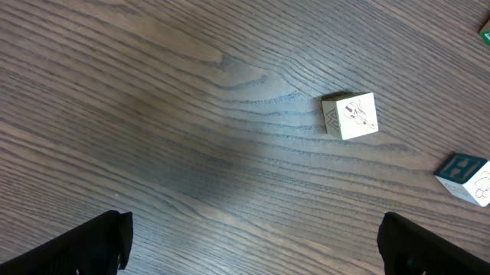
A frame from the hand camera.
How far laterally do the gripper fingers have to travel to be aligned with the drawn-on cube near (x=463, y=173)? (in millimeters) Right 191 mm
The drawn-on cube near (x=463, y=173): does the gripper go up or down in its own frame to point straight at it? Down
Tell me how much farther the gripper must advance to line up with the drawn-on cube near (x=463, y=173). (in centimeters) 11.0 cm
